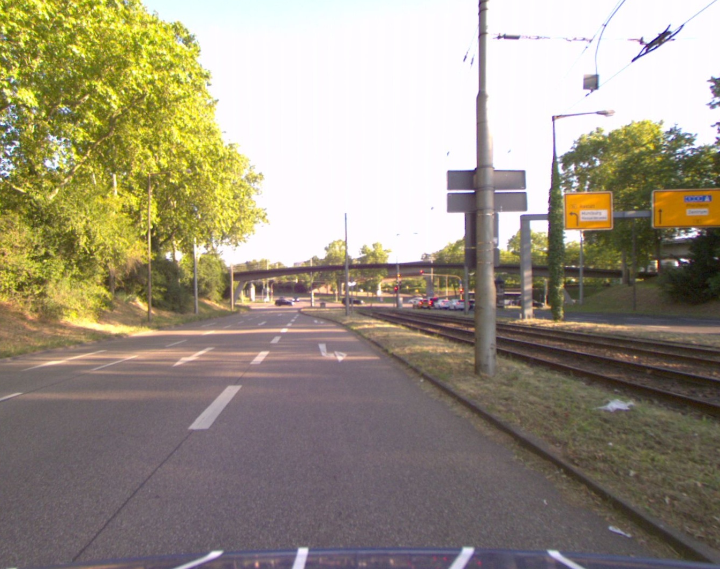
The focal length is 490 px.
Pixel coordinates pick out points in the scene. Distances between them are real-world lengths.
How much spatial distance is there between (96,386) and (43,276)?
622 inches

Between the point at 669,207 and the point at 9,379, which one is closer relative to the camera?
the point at 9,379

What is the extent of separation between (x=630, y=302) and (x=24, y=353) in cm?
5196

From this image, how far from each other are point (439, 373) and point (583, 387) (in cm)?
247

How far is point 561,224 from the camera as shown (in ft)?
79.9

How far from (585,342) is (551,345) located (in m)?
2.44

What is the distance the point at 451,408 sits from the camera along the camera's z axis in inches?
281

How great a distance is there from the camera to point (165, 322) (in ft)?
106

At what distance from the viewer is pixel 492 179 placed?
845 cm

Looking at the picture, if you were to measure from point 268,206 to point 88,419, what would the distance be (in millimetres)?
66411

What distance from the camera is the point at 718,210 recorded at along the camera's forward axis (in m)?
28.2

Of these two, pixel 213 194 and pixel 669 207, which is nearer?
pixel 669 207

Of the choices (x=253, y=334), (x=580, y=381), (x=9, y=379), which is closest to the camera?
(x=580, y=381)

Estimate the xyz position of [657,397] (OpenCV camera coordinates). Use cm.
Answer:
(462, 183, 832)

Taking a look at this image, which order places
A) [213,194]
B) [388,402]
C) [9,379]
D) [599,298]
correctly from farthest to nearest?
[599,298]
[213,194]
[9,379]
[388,402]

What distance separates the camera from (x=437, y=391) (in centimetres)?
816

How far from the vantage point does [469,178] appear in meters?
8.66

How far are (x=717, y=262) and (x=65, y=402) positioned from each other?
47.5 metres

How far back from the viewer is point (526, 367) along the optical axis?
11631 millimetres

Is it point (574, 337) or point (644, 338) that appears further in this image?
point (574, 337)

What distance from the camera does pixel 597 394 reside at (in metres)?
8.69

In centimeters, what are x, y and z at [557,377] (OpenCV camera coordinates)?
(385, 188, 1024)

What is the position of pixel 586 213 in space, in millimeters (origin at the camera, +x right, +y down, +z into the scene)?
(11679, -3677, 27774)
